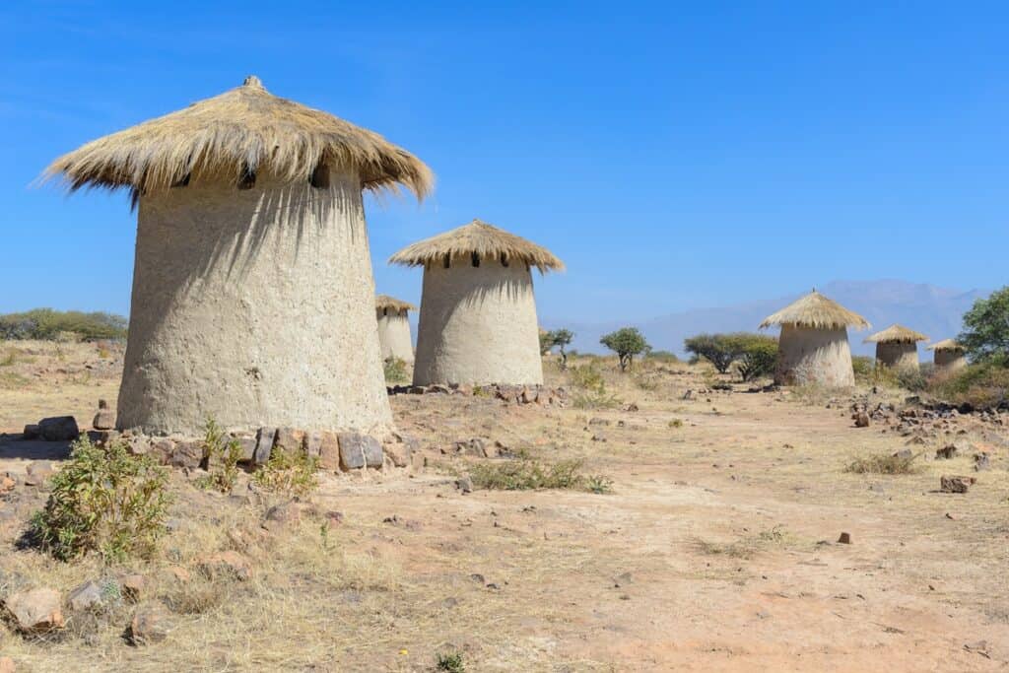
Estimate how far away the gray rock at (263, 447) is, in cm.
684.4
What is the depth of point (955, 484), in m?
7.656
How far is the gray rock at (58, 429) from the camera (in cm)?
849.2
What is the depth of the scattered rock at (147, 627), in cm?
368.0
